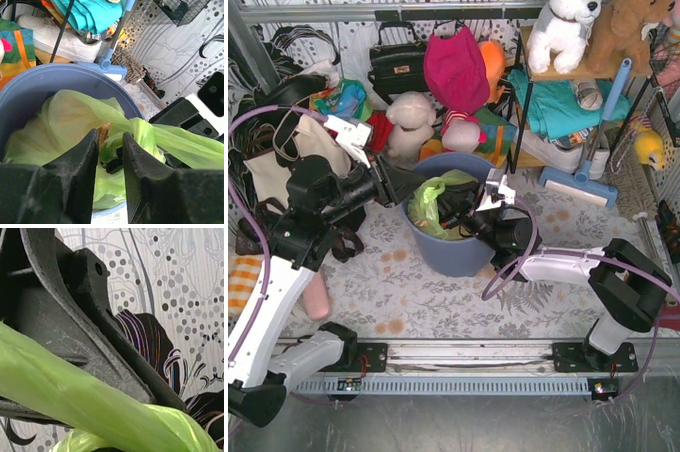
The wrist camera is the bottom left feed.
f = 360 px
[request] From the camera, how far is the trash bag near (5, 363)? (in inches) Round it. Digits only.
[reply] 4
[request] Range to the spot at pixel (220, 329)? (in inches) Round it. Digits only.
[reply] 30
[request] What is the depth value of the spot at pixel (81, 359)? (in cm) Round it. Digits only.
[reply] 14
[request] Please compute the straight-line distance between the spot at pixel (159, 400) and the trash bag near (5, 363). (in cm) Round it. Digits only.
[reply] 6
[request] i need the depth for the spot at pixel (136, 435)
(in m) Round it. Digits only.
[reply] 0.10
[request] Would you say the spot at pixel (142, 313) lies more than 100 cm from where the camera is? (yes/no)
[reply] no
